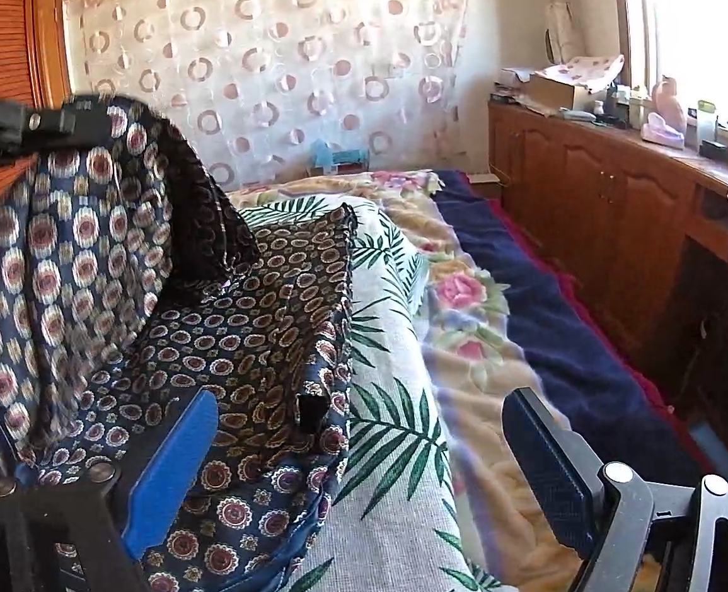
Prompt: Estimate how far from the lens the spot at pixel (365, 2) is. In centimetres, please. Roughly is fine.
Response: 162 centimetres from the camera.

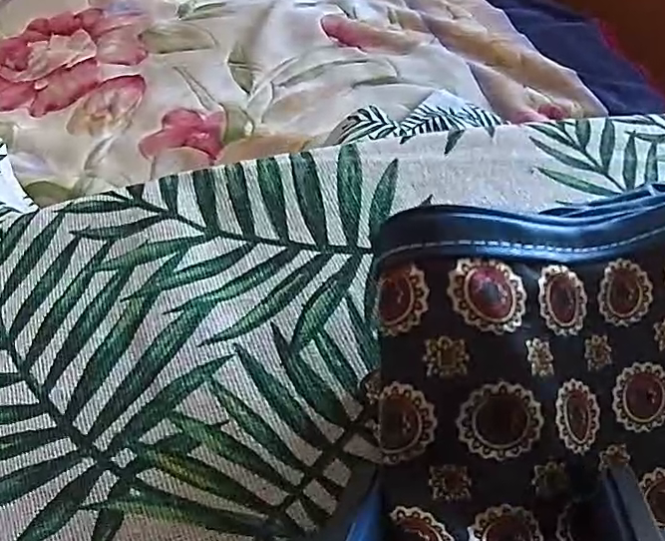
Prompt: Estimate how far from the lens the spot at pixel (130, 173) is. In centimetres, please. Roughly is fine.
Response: 55 centimetres from the camera.

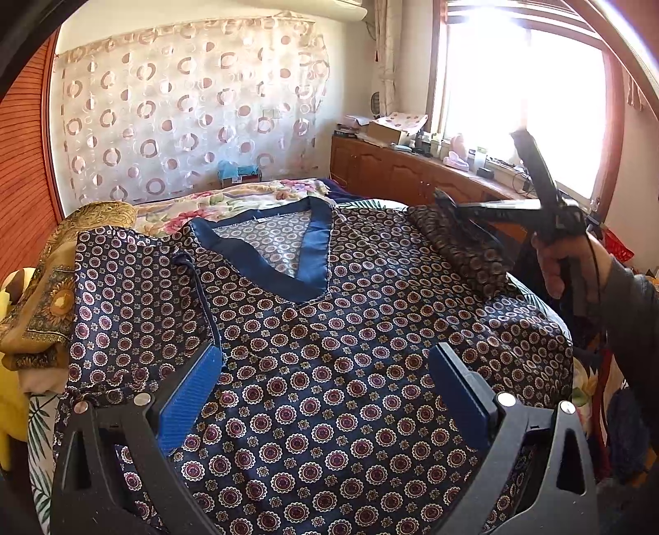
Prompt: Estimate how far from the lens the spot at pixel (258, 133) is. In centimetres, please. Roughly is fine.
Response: 167 centimetres from the camera.

